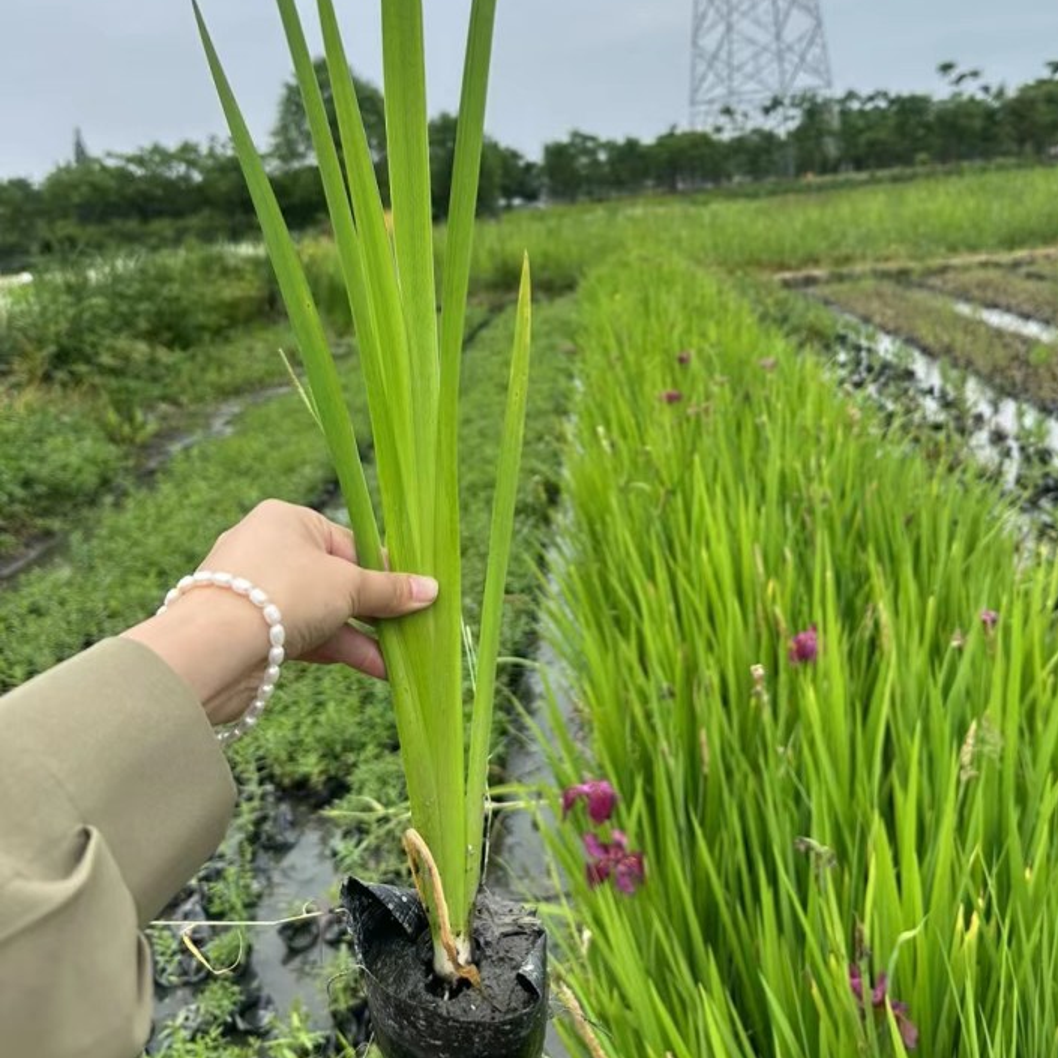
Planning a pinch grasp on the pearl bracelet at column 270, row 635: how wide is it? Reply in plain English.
The estimated width of the pearl bracelet at column 270, row 635 is 2.5 inches.
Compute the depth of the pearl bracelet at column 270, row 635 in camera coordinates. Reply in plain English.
Measured from the camera, the pearl bracelet at column 270, row 635 is 24.0 inches away.
